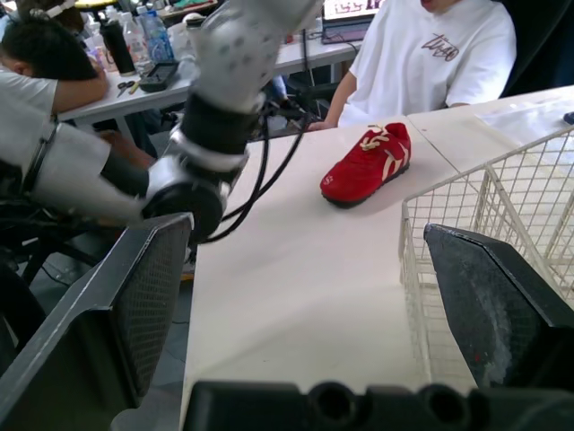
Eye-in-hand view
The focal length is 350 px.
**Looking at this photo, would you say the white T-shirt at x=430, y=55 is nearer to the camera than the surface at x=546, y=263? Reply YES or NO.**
NO.

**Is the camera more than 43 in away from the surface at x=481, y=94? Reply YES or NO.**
NO.

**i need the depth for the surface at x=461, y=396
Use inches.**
Approx. 1.8 in.

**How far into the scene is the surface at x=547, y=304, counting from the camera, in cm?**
Approx. 6.1 cm.

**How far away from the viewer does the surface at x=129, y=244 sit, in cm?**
Approx. 7.3 cm.

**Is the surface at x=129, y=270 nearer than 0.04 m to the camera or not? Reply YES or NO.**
NO.

